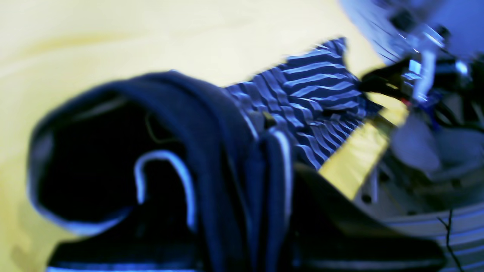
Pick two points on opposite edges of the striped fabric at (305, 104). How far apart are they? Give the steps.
Actual size ≈ 18.0 cm
Edge pixels: (285, 63), (331, 154)
Apparent size = √((331 - 285)² + (154 - 63)²) = 102 px
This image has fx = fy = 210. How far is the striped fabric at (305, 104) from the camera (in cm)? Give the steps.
Distance = focal length · actual size / apparent size = 210 · 18.0 / 102 = 37.1 cm
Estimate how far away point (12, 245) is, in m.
0.145
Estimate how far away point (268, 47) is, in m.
0.381
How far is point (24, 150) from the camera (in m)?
0.168
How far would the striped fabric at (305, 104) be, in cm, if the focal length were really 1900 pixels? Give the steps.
Distance = focal length · actual size / apparent size = 1900 · 18.0 / 102 = 335.3 cm
